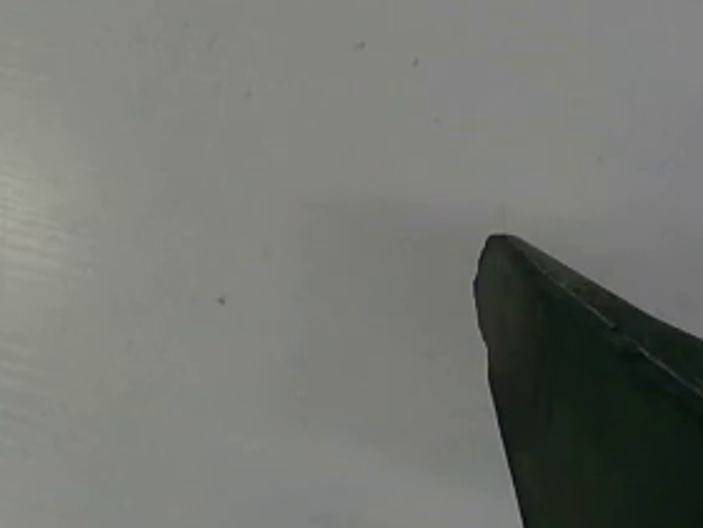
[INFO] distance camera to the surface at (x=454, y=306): 32.9 cm
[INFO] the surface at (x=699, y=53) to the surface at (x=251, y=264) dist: 17.1 cm
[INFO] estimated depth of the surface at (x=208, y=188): 32.6 cm
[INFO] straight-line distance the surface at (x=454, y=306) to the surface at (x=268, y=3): 12.1 cm
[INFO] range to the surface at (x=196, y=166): 32.6 cm
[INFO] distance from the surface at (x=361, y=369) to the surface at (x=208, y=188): 7.7 cm
